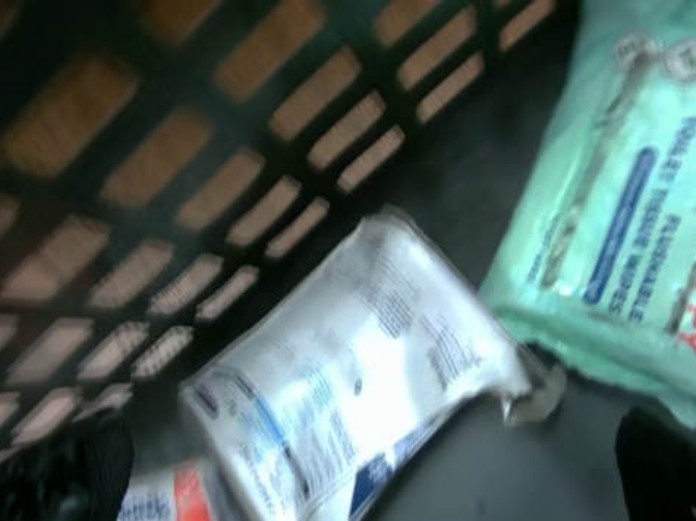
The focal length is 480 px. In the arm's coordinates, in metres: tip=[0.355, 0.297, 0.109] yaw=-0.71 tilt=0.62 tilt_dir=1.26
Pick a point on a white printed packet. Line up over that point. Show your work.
White printed packet: pixel (364, 368)
Going straight down, the gripper lands at: (420, 393)
Gap right in the picture ≈ -0.017 m
Gap up in the picture ≈ 0.008 m
Picture right, in the arm's axes = (cos(yaw), sin(yaw)) = (cos(-0.71), sin(-0.71)) = (0.758, -0.652)
Picture up, in the arm's axes = (-sin(yaw), cos(yaw)) = (0.652, 0.758)
Move = gap right × picture right + gap up × picture up = -0.017 × (0.758, -0.652) + 0.008 × (0.652, 0.758) = (-0.008, 0.017) m
Target = tip + move = (0.355, 0.297) + (-0.008, 0.017) = (0.347, 0.314) m
Distance to move = √((-0.008)² + 0.017²) = 0.019 m
Lined up before the move (within 0.02 m)? 0.019 < 0.02, so yes
